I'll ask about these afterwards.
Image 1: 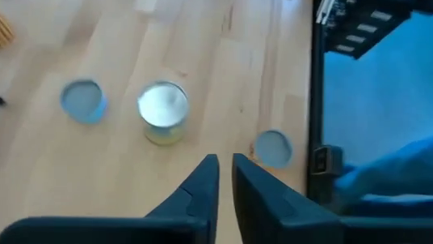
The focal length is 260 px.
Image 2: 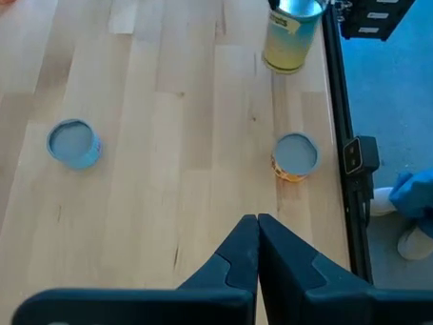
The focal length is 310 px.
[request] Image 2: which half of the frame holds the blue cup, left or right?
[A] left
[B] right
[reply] A
